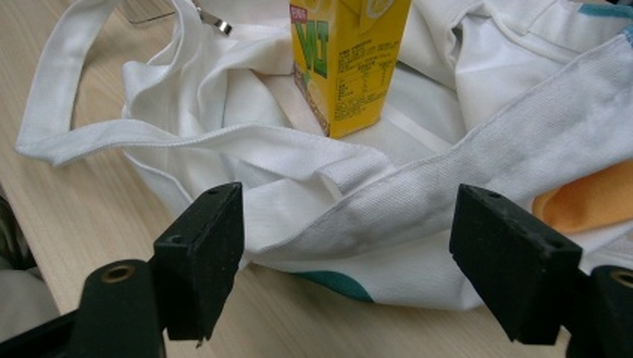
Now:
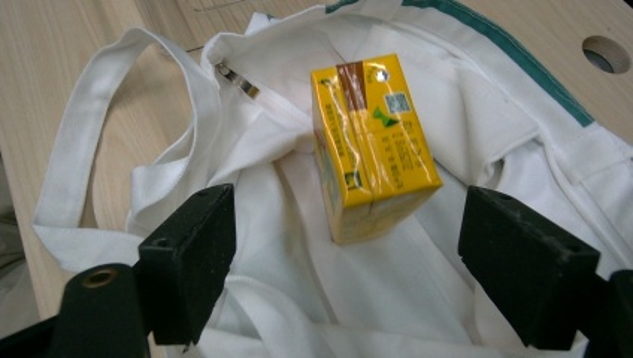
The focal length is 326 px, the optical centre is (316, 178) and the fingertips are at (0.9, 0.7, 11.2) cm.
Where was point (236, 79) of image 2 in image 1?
[210, 19]
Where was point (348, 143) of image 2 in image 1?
out of view
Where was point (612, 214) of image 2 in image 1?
[560, 40]
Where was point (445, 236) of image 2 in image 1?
[428, 119]
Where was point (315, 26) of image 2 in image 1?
out of view
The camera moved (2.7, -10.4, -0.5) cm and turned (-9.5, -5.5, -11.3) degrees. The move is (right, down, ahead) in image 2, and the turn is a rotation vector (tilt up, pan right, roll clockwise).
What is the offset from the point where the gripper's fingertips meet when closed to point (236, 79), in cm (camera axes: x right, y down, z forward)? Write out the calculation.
Same point in image 1: (210, 19)
Lens distortion: small
Without the rotation = (210, 19) rotated by (9.5, 5.5, 11.3) degrees = (275, -66)
Shift in y = -66 - 79 = -145 px
Pixels from centre = -66 - 178 = -244 px
Depth = (focal length * move down - pixels from centre * move ahead) / shift = (326 * (-10.4) - (-244) * (-0.5)) / (-145) = (-3390.4 - 122) / (-145) = -3512.4 / (-145) = 24.2 cm
Right of the camera = (x - centre x) * depth / focal length = (236 - 316) * 24.2 / 326 = -5.9 cm
Down from the camera = (y - centre y) * depth / focal length = (79 - 178) * 24.2 / 326 = -7.3 cm
Offset = (right, down, depth) - fingertips = (-5.9, -7.3, 24.2) - (0.9, 0.7, 11.2) = (-6.8, -8.0, 13.0) cm
Between the fingers? no
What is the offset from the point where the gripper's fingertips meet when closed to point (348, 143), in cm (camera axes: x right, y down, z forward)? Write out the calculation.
Same point in image 1: out of view, so can't triangulate
Depth by eye ≈ 13.0 cm
Right of the camera = (x - centre x) * depth / focal length = (348 - 316) * 13.0 / 326 = 1.3 cm
Down from the camera = (y - centre y) * depth / focal length = (143 - 178) * 13.0 / 326 = -1.4 cm
Offset = (right, down, depth) - fingertips = (1.3, -1.4, 13.0) - (0.9, 0.7, 11.2) = (0.4, -2.1, 1.8) cm
Between the fingers? no
